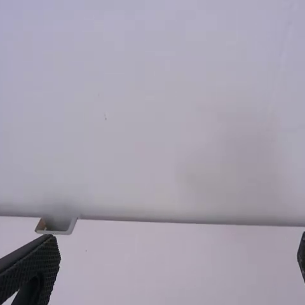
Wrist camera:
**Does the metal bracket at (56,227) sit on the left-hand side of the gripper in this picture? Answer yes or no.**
yes

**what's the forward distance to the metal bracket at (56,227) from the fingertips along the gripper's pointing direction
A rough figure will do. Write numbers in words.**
twenty-nine centimetres

